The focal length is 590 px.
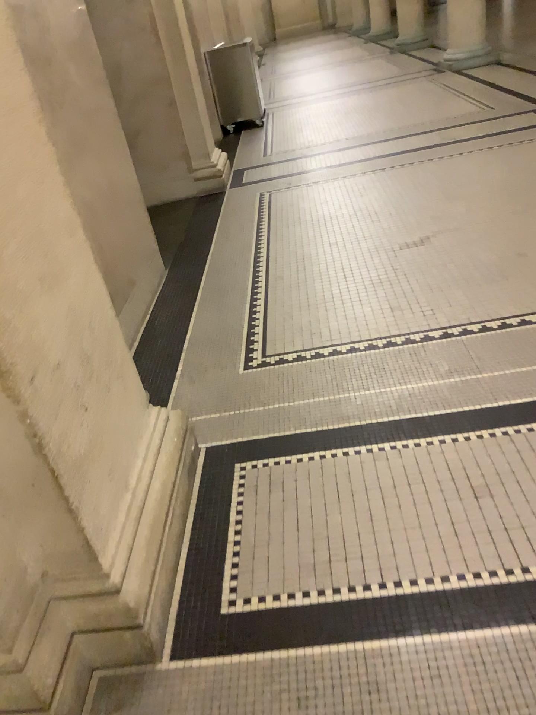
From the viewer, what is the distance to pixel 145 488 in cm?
170

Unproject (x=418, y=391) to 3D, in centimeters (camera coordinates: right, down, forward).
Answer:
(57, 16, 223)

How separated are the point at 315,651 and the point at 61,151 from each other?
2127 mm

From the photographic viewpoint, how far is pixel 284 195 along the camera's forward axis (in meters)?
4.86

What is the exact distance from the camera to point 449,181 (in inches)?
171

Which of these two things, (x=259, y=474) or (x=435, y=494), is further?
(x=259, y=474)

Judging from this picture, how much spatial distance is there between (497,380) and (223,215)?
9.84 ft

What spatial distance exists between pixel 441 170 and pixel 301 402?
310 cm

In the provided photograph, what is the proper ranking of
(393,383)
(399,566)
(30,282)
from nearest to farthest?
(30,282) < (399,566) < (393,383)

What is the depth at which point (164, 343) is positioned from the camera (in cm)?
297

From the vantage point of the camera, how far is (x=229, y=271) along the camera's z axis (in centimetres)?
364

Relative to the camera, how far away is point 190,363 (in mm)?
2744

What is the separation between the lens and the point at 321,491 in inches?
73.5

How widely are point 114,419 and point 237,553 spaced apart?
53 cm

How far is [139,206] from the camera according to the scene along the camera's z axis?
3422mm

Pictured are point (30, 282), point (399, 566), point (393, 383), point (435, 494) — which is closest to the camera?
point (30, 282)

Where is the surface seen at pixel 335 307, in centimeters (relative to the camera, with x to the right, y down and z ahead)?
(34, -21, 295)

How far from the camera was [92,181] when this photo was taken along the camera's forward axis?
9.41 ft

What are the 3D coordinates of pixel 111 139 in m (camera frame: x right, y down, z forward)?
(-0.84, -1.14, 3.21)

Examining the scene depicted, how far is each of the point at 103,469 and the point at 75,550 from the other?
21 centimetres

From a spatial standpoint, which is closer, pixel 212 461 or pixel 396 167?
pixel 212 461

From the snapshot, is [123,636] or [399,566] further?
[399,566]

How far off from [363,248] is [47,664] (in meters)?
2.81
